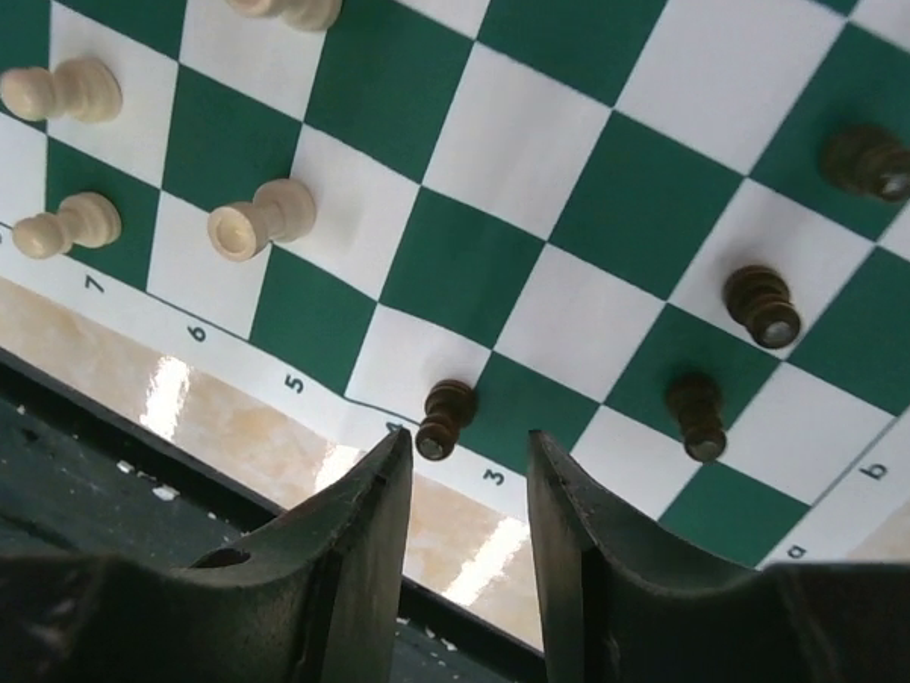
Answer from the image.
Carrying the cream turned chessmen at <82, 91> to the board at <542, 174> means a horizontal move to the right in the frame.
The horizontal direction the cream turned chessmen must move in the image to reach the small dark brown plastic pawn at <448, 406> is right.
the on-screen vertical direction for getting the board at <542, 174> to the small dark brown plastic pawn is down
the on-screen vertical direction for getting the small dark brown plastic pawn to the cream turned chessmen is up
